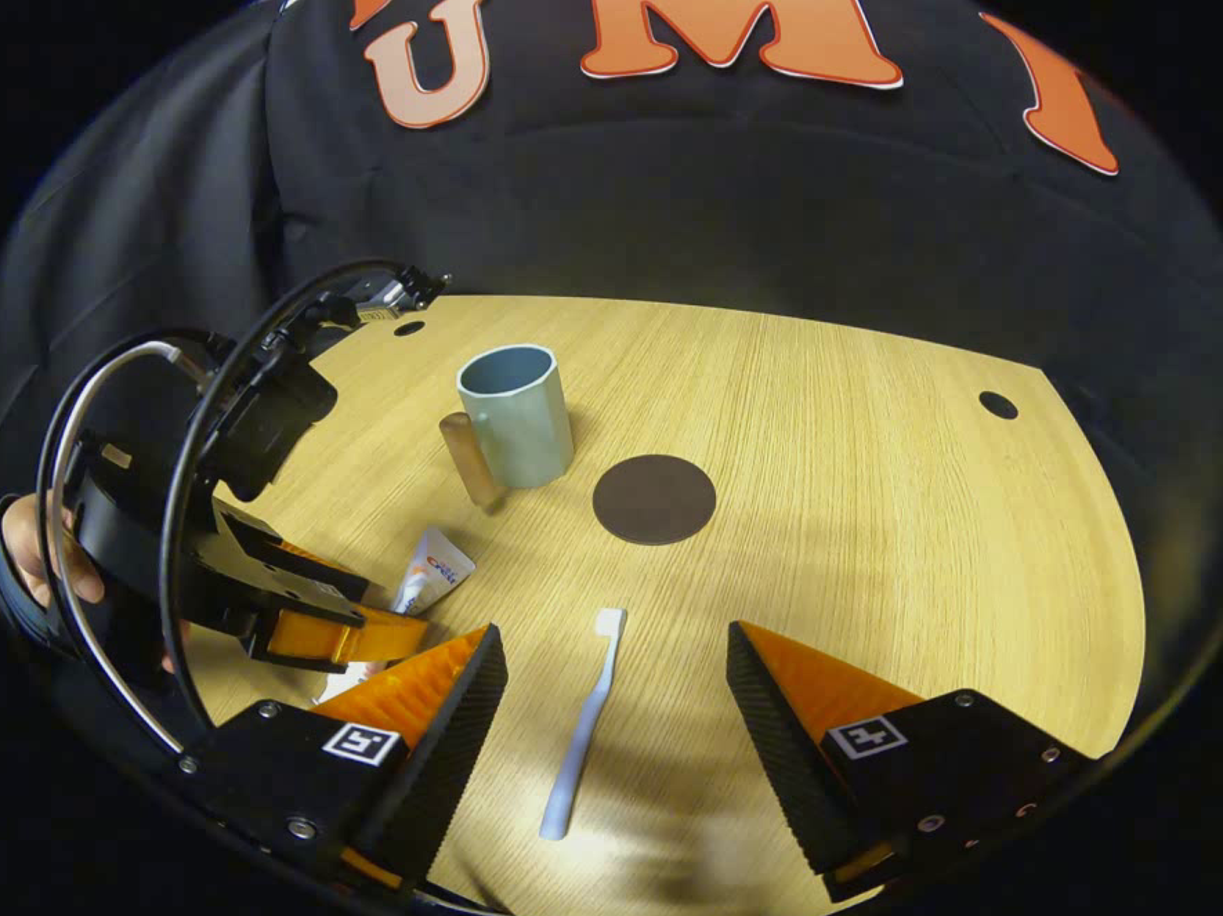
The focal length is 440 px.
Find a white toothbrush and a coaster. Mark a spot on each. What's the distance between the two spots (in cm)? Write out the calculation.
White toothbrush: at (583, 721), depth ≈ 17.9 cm
Coaster: at (655, 498), depth ≈ 29.8 cm
Offset across the image ≈ 12.3 cm
Depth offset = 29.8 - 17.9 = 11.9 cm
Distance = √(offset across the image² + depth offset²) = √(12.3² + 11.9²) = 17.1 cm
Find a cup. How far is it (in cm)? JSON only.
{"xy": [513, 416], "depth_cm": 27.4}
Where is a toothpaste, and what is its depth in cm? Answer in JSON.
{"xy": [431, 572], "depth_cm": 24.6}
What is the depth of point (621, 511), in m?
0.292
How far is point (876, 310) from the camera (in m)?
0.451
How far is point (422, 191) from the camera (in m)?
0.591
